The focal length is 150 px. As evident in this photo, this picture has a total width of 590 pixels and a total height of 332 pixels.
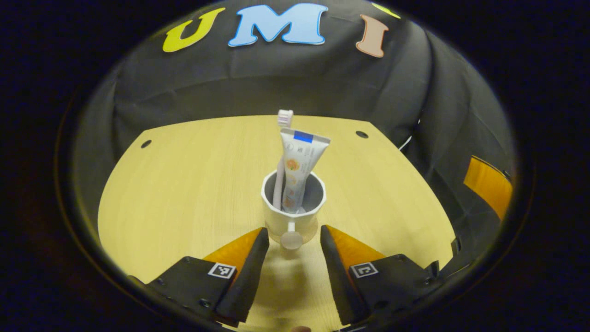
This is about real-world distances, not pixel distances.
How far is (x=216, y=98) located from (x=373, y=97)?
712 mm

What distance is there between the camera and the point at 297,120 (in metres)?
0.585

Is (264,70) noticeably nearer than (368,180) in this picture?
No

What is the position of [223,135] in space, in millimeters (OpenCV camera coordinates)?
(-249, -142, 458)

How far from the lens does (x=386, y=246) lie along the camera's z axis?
0.236 metres

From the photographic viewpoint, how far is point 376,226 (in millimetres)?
274

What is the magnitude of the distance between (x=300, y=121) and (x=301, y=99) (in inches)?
4.44

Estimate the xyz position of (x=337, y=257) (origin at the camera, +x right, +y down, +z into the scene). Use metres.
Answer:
(0.032, 0.072, 0.089)

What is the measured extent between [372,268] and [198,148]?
50.8 cm

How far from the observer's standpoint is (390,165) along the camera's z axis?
43.8 cm

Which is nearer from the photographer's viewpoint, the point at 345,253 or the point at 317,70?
the point at 345,253

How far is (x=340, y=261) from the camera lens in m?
0.082

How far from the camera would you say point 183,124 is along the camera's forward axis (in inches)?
20.09

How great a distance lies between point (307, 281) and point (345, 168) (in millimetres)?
335

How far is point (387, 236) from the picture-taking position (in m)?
0.254

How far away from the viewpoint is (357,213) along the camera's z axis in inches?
11.77

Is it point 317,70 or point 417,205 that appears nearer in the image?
point 417,205

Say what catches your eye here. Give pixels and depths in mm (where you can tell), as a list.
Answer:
- white cup (293, 213)
- toothpaste tube (299, 168)
- orange panel (488, 185)
- pale toothbrush (279, 182)
- wooden desktop (185, 185): 293 mm
